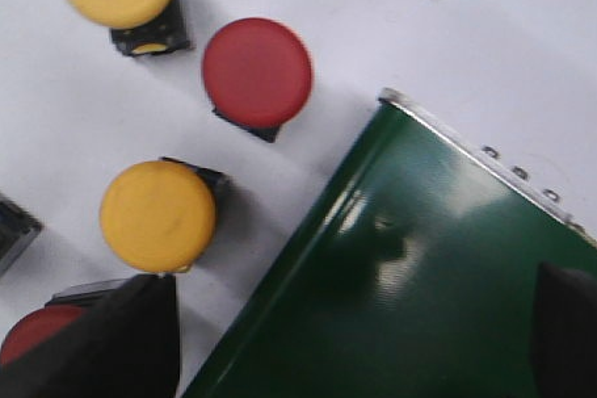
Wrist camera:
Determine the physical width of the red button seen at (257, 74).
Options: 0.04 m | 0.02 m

0.04 m

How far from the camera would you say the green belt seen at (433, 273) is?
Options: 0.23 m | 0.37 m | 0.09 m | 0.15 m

0.23 m

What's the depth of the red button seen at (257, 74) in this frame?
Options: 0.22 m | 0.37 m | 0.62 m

0.22 m

